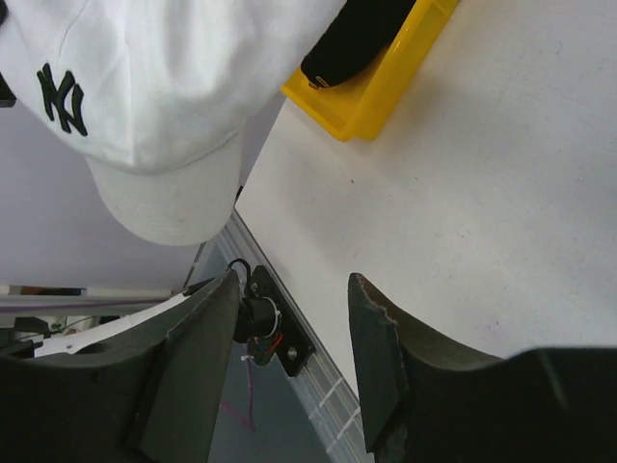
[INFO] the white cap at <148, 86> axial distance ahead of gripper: 87 mm
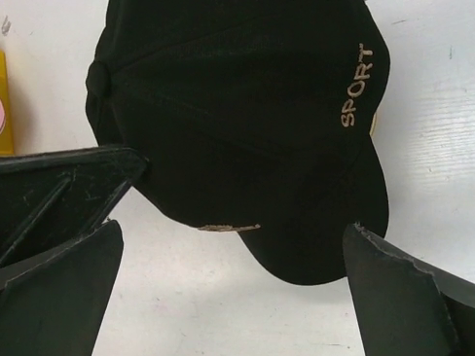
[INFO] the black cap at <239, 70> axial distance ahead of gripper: 70 mm
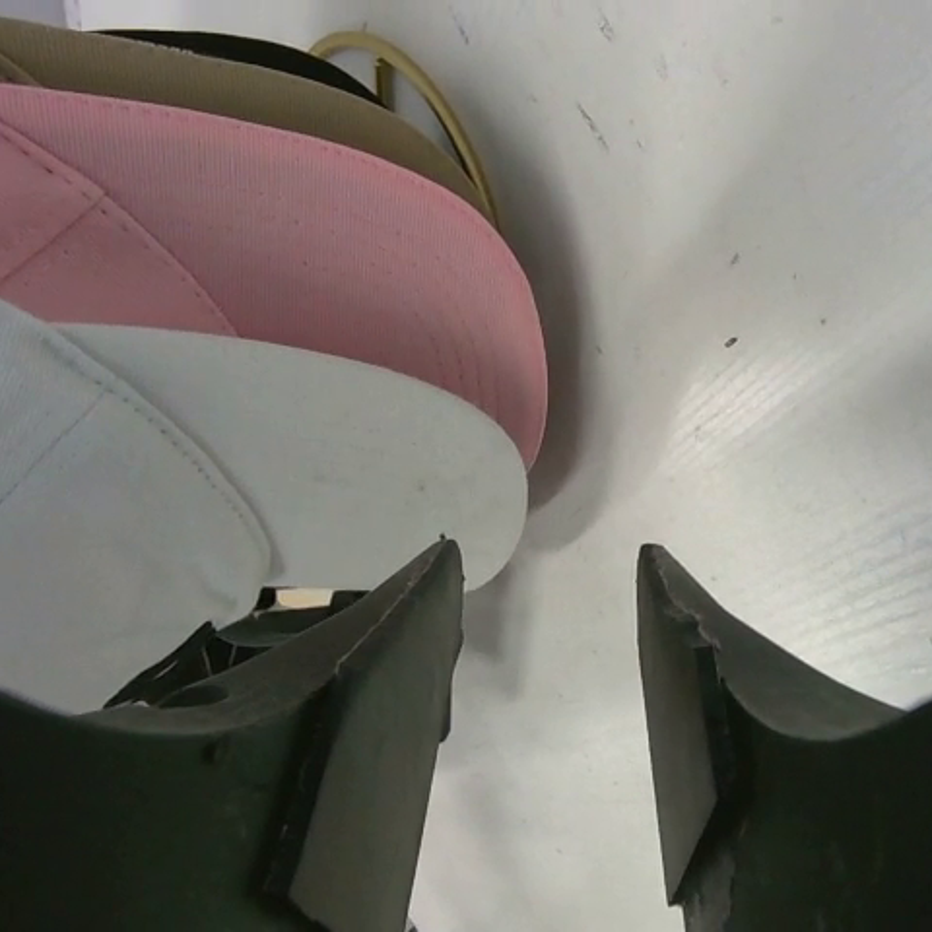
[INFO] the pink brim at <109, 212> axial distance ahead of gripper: 71 mm
